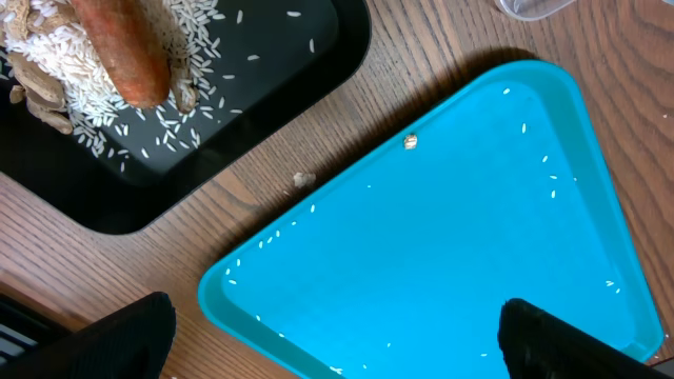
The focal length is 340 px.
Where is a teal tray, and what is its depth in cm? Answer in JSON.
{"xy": [377, 277], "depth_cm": 28.2}
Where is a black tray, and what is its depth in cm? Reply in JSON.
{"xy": [113, 200], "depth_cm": 20.4}
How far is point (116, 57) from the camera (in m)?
0.151
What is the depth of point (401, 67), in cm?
20.3
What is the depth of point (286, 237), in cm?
25.1
